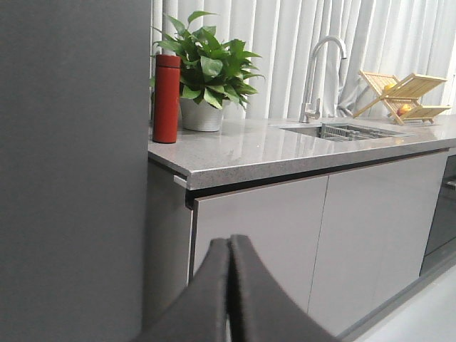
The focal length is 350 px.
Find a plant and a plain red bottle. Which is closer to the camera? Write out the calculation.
Plant: at (216, 68), depth ≈ 102.7 cm
Plain red bottle: at (167, 64), depth ≈ 86.5 cm
Depths: 86.5 < 102.7
Answer: plain red bottle
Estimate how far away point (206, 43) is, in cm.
107.2
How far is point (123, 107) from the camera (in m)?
0.62
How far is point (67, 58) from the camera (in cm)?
52.4
